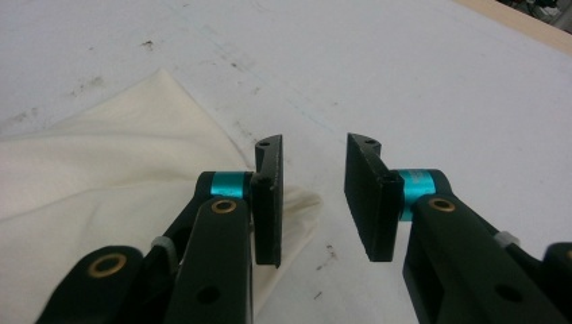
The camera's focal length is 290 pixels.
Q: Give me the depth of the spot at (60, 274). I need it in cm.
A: 13.9cm
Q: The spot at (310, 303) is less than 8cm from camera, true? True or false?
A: false
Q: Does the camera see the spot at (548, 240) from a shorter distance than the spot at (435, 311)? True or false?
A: false
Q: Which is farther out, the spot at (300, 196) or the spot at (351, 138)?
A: the spot at (300, 196)
